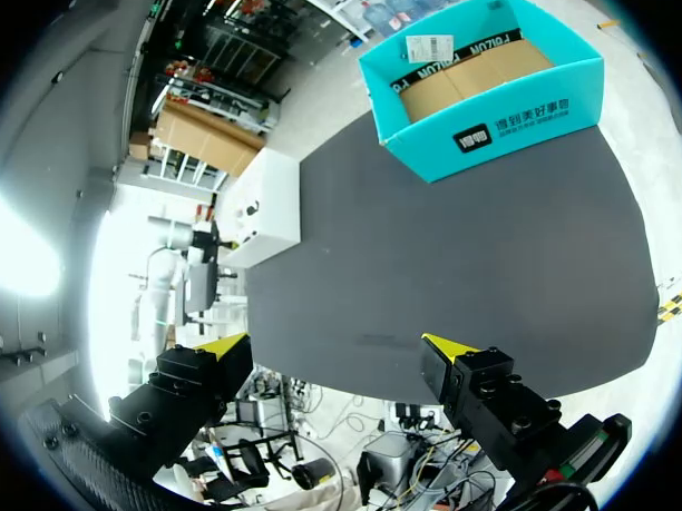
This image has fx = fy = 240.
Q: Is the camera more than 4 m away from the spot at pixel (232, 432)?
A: no
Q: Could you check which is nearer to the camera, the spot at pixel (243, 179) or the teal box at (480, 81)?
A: the teal box at (480, 81)
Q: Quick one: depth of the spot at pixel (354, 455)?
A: roughly 1.24 m
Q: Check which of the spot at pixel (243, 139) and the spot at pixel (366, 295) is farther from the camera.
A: the spot at pixel (243, 139)
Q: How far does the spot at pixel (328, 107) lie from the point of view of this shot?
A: roughly 2.18 m
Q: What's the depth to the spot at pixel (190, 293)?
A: roughly 1.97 m
